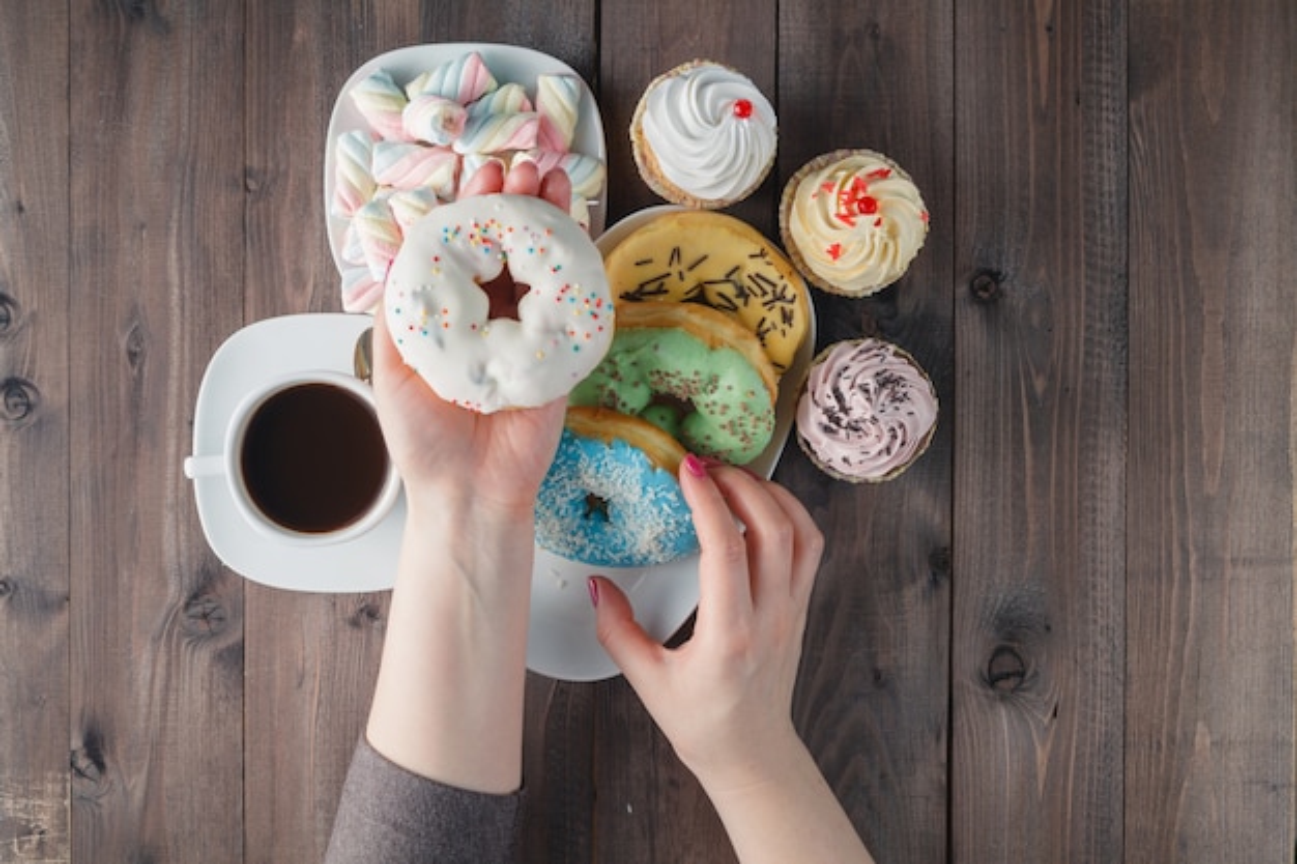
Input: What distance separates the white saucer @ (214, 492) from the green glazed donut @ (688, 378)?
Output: The white saucer @ (214, 492) and the green glazed donut @ (688, 378) sit about 23.0 centimeters from each other.
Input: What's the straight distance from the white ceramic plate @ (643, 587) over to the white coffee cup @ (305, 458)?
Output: In the real scene, the white ceramic plate @ (643, 587) and the white coffee cup @ (305, 458) are separated by 16.9 centimeters, point to point.
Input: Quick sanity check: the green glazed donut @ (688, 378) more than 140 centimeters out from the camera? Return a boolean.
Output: False
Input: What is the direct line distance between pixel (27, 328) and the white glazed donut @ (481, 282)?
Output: A string stretched from pixel (27, 328) to the white glazed donut @ (481, 282) would measure 25.7 centimeters.
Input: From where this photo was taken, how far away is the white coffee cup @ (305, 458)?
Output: The camera is separated from the white coffee cup @ (305, 458) by 66.7 centimeters.
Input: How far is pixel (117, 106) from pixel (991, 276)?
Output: Pixel (117, 106) and pixel (991, 276) sit about 44.1 centimeters from each other.
